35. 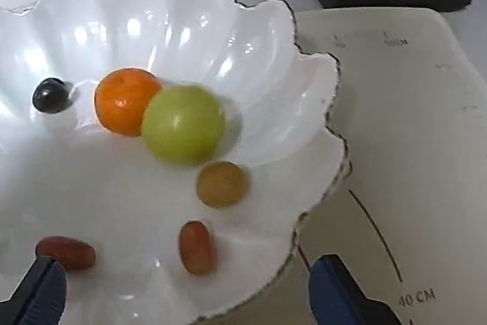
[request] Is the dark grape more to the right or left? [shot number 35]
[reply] left
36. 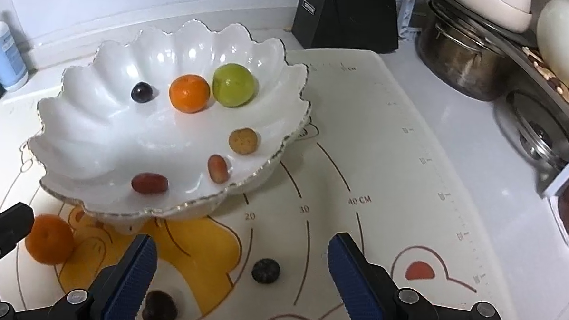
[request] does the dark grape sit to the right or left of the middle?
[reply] left
